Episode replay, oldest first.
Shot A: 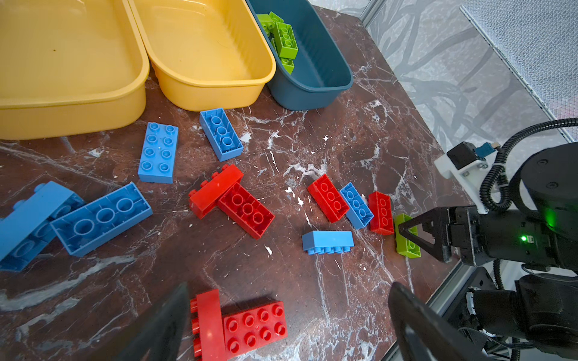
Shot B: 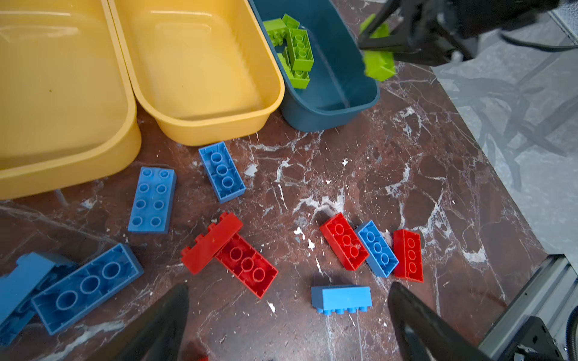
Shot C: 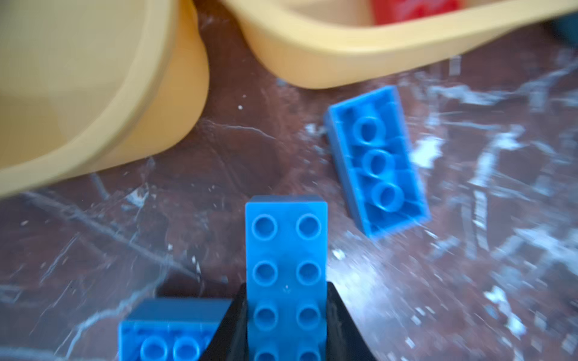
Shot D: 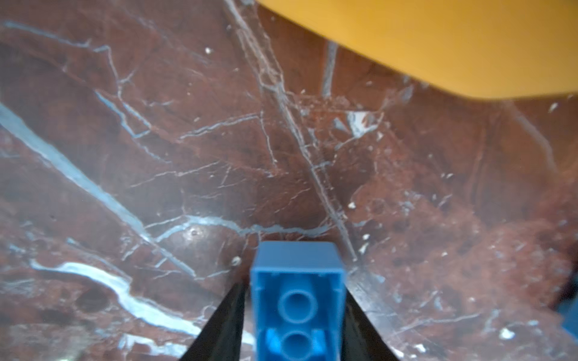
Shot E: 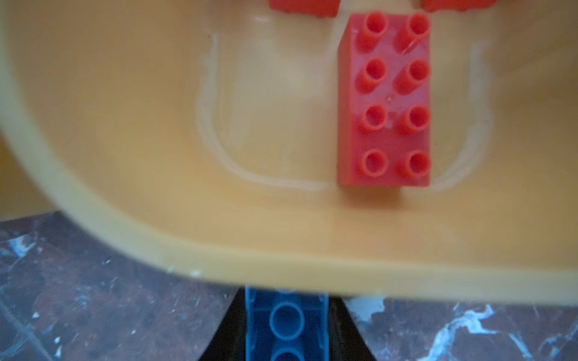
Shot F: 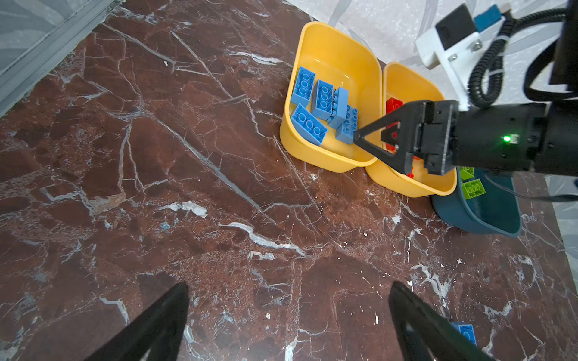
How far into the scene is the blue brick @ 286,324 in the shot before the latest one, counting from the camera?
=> 7.9 centimeters
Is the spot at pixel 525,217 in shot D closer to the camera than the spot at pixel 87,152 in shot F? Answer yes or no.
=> Yes
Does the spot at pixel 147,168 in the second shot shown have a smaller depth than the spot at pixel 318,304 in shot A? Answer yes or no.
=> Yes
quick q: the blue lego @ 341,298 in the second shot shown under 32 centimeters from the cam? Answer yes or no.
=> Yes
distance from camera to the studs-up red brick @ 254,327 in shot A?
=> 20.4 centimeters
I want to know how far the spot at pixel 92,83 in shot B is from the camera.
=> 24.3 centimeters
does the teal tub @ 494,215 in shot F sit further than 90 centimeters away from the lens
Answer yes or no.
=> No
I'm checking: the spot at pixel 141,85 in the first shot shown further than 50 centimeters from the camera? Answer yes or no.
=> No
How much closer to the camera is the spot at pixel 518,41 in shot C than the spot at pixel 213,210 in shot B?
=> 12.4 centimeters
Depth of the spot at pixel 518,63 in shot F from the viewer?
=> 46.8 centimeters
